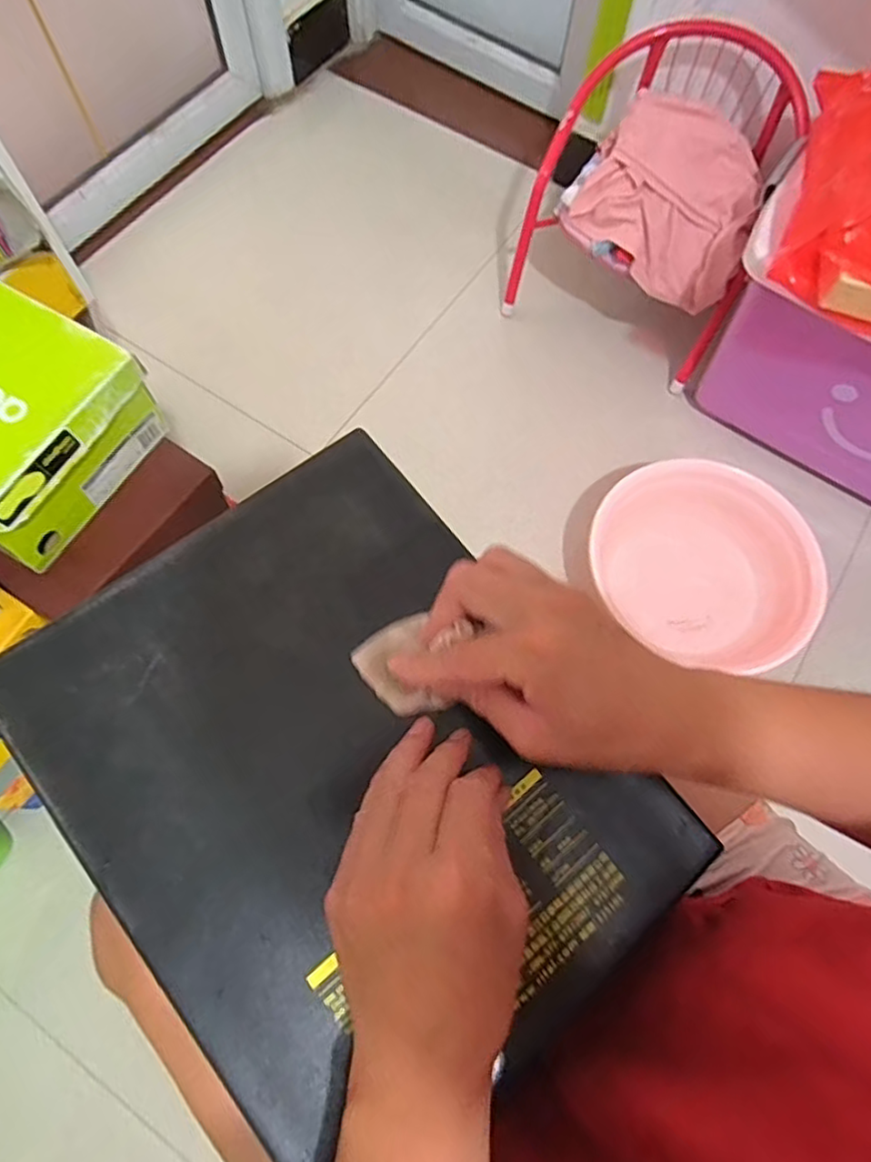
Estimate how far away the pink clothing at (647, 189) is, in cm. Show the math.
Opposite edges: (738, 129), (630, 278)
True size ≈ 27.6 cm
Apparent size = √((738 - 630)² + (278 - 129)²) = 184 px
Focal length ≈ 620 px
Distance = focal length × true size / apparent size = 620 × 27.6 / 184 = 93.0 cm
